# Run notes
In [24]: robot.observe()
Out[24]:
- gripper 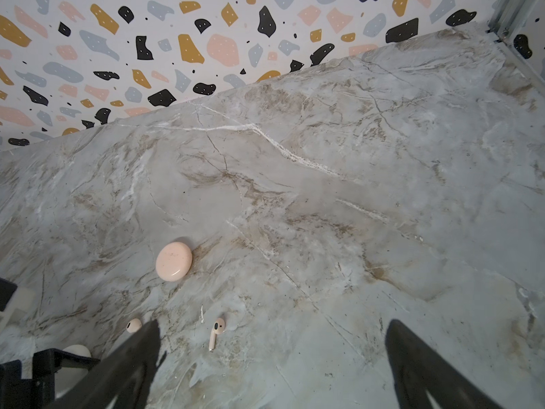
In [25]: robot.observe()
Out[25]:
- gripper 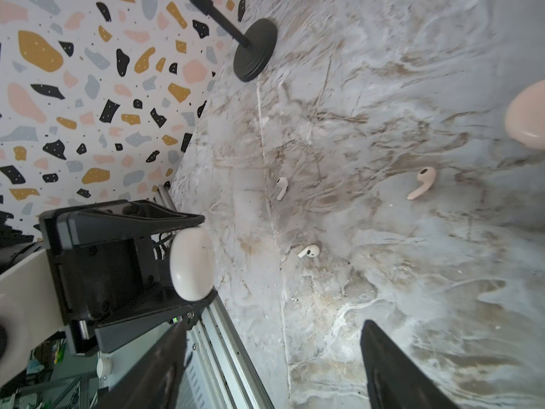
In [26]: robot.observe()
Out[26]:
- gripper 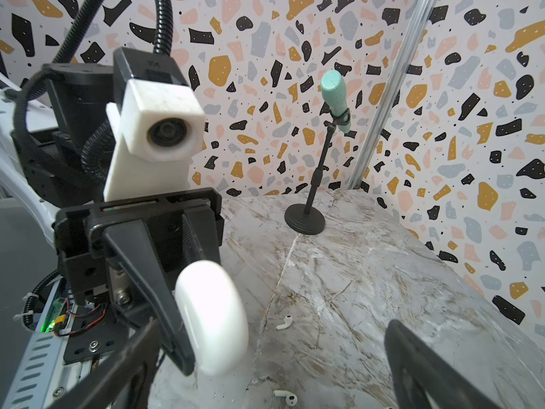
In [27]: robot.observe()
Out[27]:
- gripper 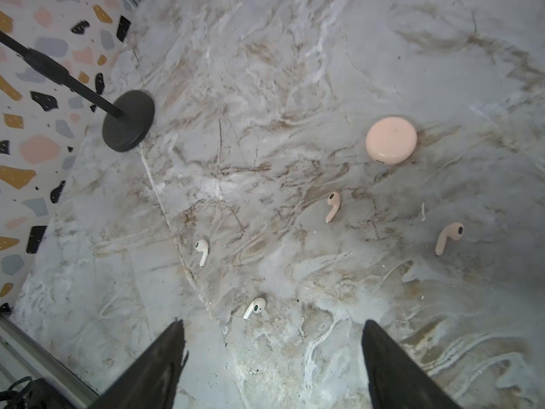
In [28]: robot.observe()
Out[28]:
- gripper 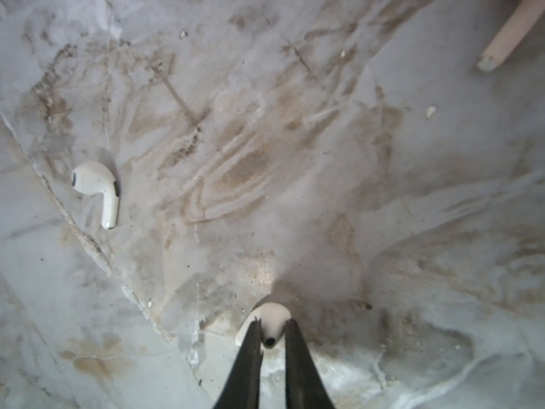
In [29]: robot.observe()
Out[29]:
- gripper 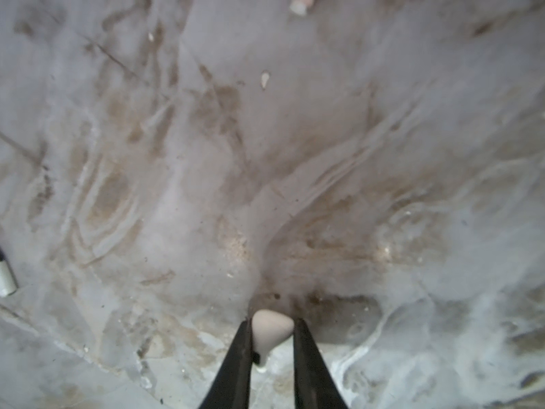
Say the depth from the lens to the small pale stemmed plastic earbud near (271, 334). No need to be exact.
~10 cm

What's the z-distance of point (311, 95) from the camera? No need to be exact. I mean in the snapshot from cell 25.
~34 cm

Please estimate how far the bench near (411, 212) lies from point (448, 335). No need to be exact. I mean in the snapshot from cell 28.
~5 cm

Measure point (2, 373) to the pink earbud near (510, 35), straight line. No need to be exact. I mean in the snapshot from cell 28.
~34 cm

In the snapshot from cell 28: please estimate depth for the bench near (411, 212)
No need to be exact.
~9 cm

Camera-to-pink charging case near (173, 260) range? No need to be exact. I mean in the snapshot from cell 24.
~31 cm

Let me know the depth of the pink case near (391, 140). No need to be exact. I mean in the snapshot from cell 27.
~24 cm

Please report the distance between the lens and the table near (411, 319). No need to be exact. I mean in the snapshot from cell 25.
~21 cm

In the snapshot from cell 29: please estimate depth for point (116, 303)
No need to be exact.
~11 cm

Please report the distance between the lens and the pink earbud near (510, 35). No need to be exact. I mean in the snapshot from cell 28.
~7 cm

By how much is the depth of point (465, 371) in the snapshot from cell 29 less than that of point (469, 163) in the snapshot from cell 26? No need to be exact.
48 cm

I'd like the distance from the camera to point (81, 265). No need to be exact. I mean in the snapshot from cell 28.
~14 cm

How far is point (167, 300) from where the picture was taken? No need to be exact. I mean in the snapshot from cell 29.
~10 cm

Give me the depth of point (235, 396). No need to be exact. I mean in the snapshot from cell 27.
~25 cm

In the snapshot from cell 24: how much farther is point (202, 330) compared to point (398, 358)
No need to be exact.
~19 cm

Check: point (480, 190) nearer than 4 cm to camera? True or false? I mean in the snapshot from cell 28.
False

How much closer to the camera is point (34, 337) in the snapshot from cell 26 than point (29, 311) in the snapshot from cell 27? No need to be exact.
9 cm

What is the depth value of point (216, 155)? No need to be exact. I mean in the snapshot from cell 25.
~50 cm

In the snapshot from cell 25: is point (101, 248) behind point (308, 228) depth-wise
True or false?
False

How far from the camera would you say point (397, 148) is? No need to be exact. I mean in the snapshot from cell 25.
~24 cm

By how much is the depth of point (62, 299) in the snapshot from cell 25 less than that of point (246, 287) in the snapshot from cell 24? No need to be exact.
13 cm

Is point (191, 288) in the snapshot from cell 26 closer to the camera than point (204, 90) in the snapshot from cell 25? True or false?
True

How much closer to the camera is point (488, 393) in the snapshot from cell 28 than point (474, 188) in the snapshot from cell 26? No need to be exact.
48 cm

